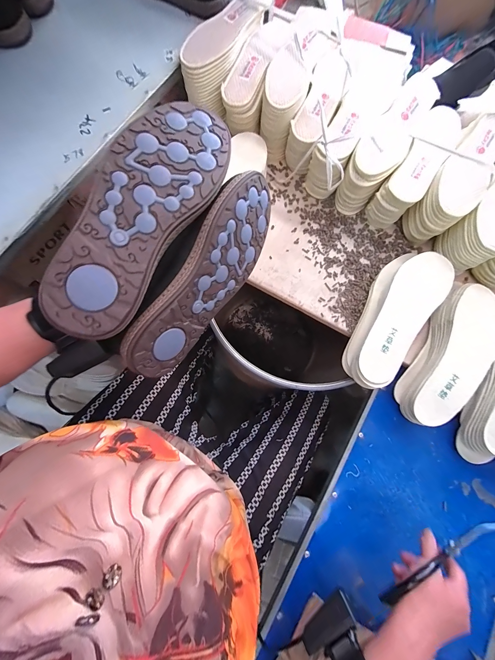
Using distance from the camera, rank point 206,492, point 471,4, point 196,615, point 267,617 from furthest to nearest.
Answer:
point 471,4 → point 267,617 → point 206,492 → point 196,615

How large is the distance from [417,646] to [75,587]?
1.168 ft

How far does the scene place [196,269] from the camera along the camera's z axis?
0.864 feet

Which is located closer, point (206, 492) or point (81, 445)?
point (81, 445)

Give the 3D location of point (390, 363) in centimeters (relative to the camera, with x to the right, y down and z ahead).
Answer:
(22.5, 5.2, 39.0)

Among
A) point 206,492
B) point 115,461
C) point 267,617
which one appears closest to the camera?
point 115,461

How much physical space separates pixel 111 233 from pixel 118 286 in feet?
0.162

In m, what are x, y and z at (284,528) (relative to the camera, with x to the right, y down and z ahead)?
(0.110, 0.592, 0.742)

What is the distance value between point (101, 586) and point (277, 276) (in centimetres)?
43.0

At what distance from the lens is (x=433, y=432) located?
16.91 inches

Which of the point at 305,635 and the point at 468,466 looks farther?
the point at 468,466

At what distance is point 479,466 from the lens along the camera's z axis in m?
0.425

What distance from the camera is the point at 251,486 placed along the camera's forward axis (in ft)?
1.355

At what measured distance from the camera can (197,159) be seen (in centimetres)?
25.3

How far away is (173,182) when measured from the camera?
0.244m

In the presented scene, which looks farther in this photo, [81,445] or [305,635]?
[305,635]

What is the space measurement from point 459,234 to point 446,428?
0.333 meters

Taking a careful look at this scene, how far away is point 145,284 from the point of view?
239 mm

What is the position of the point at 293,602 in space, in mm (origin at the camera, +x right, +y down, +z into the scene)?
(80, 472, 431)

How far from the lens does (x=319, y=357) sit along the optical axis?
1.027 metres

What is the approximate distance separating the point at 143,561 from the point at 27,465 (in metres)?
0.118

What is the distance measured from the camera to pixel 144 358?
0.257 m

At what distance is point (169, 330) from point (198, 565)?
207mm
